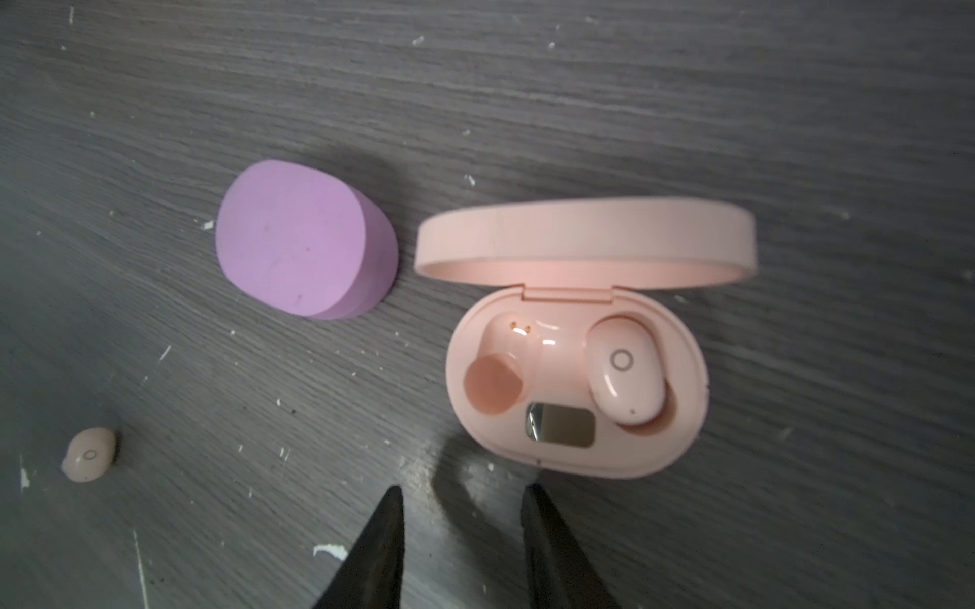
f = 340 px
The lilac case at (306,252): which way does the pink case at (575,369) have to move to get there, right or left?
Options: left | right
left
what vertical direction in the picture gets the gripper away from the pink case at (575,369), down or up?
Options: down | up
down
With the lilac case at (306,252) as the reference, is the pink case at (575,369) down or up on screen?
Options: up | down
down
